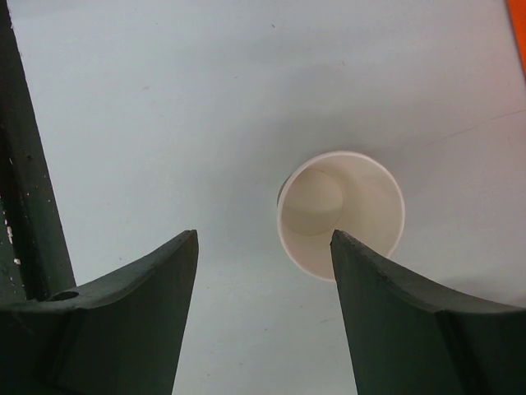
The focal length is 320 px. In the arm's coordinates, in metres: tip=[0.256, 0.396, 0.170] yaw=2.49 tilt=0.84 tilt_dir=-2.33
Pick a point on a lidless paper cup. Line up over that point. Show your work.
Lidless paper cup: at (342, 211)
Where the gripper would land: (247, 209)
Offset right in the picture: about 0.090 m
Offset up in the picture: about -0.003 m
Picture right, in the arm's axes = (cos(yaw), sin(yaw)) = (cos(2.49), sin(2.49)) = (-0.795, 0.606)
Picture up, in the arm's axes = (-sin(yaw), cos(yaw)) = (-0.606, -0.795)
Move = offset right * picture right + offset up * picture up = 0.090 * (-0.795, 0.606) + (-0.003) * (-0.606, -0.795) = (-0.070, 0.057) m
Goal = tip + move = (0.256, 0.396) + (-0.070, 0.057) = (0.186, 0.453) m
Distance to move = sqrt((-0.070)^2 + 0.057^2) = 0.090 m
Lined up before the move (within 0.02 m)? 0.090 >= 0.02, so no
